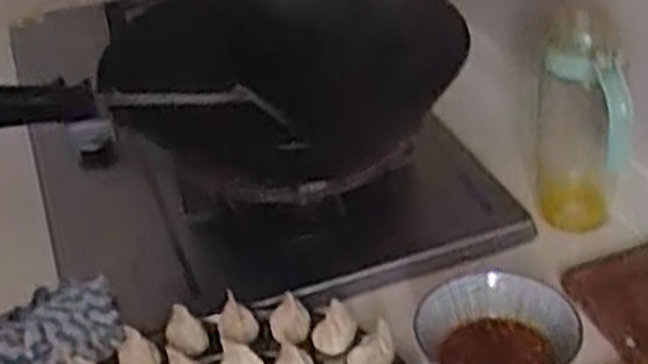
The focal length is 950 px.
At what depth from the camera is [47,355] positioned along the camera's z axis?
0.747 metres

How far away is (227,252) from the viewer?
96.0 centimetres

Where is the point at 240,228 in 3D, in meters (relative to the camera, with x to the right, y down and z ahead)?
(-0.082, 0.046, 0.937)

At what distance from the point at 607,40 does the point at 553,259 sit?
21.1 centimetres

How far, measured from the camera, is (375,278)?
0.846 meters

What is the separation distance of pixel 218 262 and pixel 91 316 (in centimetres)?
22.2

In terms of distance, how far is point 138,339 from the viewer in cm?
73.0

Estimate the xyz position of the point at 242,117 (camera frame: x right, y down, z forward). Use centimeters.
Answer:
(-7.5, -5.9, 87.4)

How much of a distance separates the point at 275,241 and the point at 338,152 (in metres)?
0.133

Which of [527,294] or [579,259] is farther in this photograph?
[579,259]

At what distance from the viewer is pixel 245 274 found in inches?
38.31

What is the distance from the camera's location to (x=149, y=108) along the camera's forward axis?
33.44 inches

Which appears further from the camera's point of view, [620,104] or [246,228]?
[246,228]

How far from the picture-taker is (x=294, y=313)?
746mm

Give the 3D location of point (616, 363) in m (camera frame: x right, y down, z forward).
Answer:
(0.216, 0.134, 0.695)

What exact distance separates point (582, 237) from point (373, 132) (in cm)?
22.0

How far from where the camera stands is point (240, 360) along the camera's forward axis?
0.691m

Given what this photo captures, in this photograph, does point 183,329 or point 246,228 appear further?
point 246,228

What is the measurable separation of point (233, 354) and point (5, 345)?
190mm

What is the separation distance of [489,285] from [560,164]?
0.211 metres

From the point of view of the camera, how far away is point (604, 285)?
0.811 m
